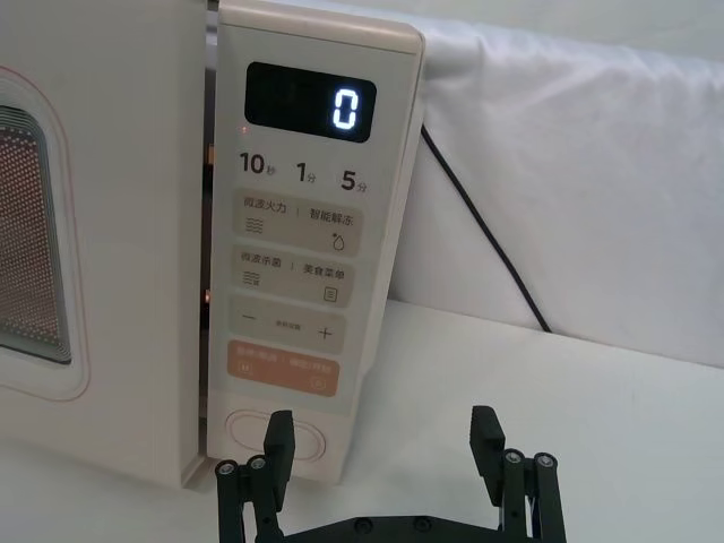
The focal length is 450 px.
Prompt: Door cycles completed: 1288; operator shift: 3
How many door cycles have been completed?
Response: 1288 door cycles have been completed.

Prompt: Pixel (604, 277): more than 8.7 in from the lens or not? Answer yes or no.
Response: Yes

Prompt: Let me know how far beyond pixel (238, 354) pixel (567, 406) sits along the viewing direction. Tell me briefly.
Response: Measured from the camera, pixel (567, 406) sits behind pixel (238, 354) by 5.6 in.

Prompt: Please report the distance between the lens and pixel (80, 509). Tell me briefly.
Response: In this image, the depth of pixel (80, 509) is roughly 9.5 in.

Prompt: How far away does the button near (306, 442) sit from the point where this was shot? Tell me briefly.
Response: The z-distance from the camera to the button near (306, 442) is 10.1 in.

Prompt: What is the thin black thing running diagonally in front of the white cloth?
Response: A black cable

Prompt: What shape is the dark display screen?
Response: A rectangle with rounded corners

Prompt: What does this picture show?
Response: A pale microwave with its door ajar stands on a white surface in front of white cloth, with a black two-fingered gripper at the bottom of the view.

